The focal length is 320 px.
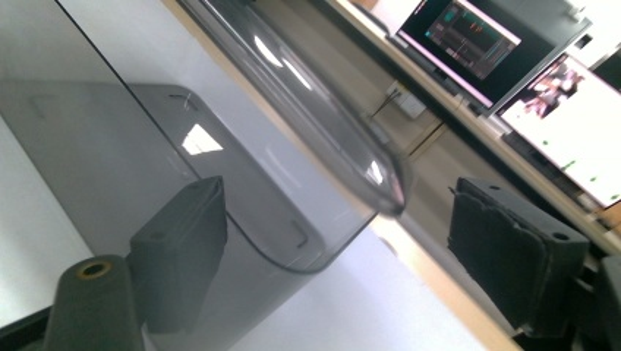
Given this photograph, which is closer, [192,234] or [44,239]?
[192,234]

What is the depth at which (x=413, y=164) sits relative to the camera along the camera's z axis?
1.421 meters

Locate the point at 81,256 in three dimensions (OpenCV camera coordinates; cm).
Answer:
(-11.8, 4.2, 16.3)

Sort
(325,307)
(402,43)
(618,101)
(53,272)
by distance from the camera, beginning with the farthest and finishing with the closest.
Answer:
(402,43), (618,101), (325,307), (53,272)

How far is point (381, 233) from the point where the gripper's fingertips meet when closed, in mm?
309

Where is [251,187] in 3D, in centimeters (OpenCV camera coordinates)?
(-5.1, 1.2, 28.0)

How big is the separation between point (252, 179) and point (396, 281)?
169mm

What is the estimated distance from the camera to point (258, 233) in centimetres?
24.7

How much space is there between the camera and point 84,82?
249 mm

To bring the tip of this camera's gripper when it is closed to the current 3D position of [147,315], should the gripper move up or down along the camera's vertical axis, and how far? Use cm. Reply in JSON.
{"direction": "down", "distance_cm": 2.3}

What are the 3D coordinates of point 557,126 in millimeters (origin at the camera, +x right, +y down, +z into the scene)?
(1072, -209, 1368)

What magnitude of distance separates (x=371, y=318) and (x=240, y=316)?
115 millimetres

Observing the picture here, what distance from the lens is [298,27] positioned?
1.479 m

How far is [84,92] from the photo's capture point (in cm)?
24.2

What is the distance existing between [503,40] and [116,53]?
160.9 cm

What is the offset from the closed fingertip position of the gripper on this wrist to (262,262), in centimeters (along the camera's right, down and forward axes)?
(-4.3, 5.7, 11.6)

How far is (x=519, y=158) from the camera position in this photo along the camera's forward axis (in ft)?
4.024

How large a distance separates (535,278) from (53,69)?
0.315 metres

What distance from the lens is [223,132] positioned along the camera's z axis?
31.2 cm

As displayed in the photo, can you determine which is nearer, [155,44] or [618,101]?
[155,44]

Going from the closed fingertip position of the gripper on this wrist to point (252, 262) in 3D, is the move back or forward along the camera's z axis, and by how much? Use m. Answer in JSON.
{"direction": "forward", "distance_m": 0.111}

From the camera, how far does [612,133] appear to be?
1.279 metres

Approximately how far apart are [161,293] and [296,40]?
1.582 m

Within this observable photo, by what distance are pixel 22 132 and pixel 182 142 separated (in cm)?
10.2

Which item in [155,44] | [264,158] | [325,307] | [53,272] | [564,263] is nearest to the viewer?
[564,263]

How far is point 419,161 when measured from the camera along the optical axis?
55.37 inches

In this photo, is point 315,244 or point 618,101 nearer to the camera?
point 315,244
